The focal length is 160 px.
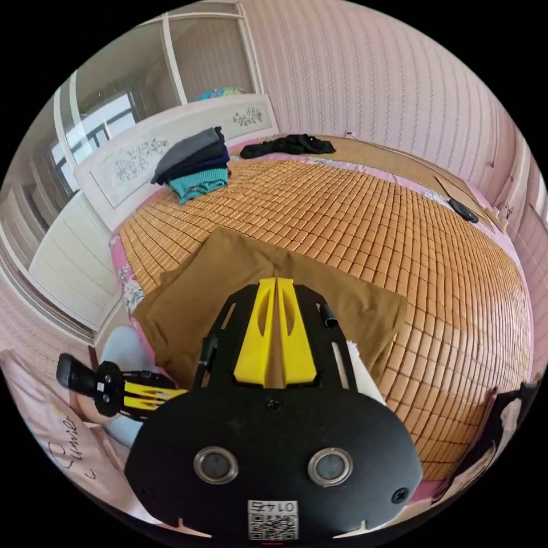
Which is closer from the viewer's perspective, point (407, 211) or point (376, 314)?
point (376, 314)

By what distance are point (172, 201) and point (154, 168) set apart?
1.574 ft

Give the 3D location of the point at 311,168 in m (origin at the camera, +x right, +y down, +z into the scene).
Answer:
(0.151, -0.456, 0.564)

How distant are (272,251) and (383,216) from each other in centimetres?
31.0

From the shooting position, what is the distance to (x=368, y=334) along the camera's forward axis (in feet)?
0.607

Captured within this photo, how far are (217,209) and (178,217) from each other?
6.15 inches

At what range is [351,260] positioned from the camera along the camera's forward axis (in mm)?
283

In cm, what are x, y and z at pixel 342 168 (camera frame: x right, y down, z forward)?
(29.0, -47.2, 55.2)

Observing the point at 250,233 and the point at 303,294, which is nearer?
the point at 303,294

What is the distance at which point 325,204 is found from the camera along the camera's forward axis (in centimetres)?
39.4

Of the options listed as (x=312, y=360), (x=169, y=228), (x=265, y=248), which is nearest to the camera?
(x=312, y=360)

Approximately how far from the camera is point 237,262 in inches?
11.40

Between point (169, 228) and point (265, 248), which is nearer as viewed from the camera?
point (265, 248)

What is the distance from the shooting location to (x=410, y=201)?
370 millimetres

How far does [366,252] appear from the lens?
287mm

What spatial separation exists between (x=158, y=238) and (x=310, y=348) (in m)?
0.559

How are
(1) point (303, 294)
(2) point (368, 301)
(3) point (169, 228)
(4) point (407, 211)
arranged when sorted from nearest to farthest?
(1) point (303, 294) < (2) point (368, 301) < (4) point (407, 211) < (3) point (169, 228)

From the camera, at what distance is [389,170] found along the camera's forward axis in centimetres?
52.8

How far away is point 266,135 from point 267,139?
219 mm

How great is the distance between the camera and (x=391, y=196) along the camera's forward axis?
39.4 centimetres

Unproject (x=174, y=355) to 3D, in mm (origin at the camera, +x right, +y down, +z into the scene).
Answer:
(-162, 124, 211)

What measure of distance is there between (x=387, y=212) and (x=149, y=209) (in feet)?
3.330

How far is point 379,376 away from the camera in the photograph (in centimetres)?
16.1
